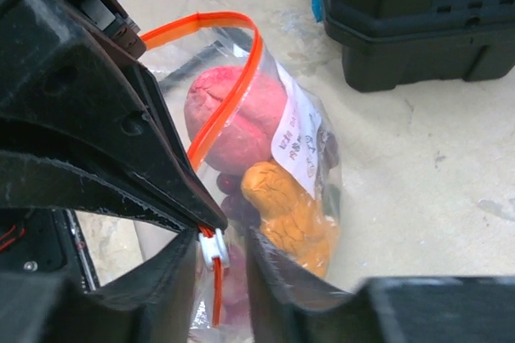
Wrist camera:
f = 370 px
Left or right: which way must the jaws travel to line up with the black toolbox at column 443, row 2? Right.
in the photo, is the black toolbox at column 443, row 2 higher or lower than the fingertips Higher.
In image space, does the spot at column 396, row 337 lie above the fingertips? No.
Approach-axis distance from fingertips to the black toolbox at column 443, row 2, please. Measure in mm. About 218 mm.
